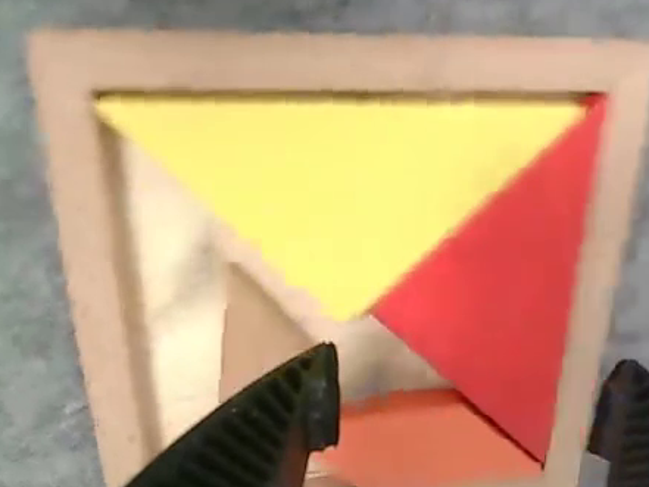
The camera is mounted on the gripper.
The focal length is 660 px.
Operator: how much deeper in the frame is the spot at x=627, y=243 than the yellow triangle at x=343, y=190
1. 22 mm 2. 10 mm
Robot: 1
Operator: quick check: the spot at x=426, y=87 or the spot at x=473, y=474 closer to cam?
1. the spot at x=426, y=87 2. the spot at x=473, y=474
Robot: 1
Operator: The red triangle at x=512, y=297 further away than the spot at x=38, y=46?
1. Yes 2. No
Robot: 1
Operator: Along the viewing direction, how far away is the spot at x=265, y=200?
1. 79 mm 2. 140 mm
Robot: 2
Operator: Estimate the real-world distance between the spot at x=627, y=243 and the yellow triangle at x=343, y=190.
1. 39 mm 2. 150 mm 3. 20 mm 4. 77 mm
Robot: 4
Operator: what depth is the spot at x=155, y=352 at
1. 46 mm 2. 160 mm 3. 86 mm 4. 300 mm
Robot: 2
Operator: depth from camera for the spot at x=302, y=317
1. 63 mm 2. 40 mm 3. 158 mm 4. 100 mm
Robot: 3
